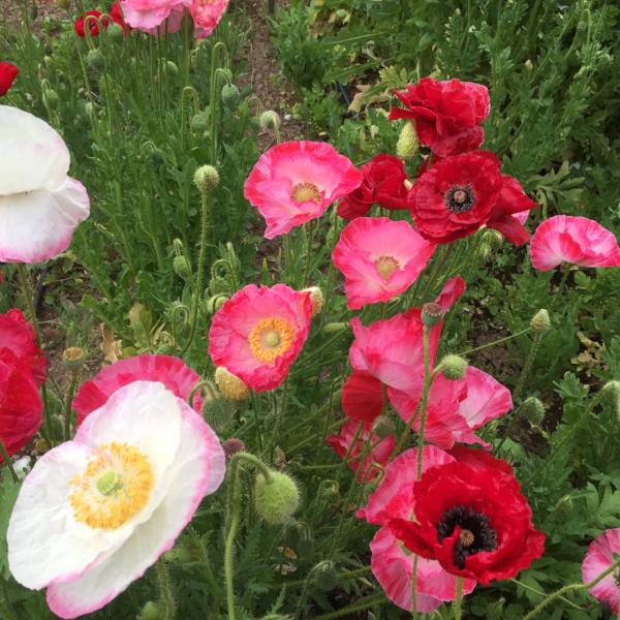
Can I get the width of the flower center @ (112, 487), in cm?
3.2 cm or so.
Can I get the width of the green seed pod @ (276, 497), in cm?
1.8 cm or so.
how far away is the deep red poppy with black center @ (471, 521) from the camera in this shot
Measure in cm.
42.1 cm, roughly.
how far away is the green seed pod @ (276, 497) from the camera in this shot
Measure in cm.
Looks like 45.0 cm.
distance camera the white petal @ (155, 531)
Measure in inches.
The white petal @ (155, 531) sits about 15.3 in away.
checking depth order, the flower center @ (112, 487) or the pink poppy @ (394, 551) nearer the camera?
That's the flower center.
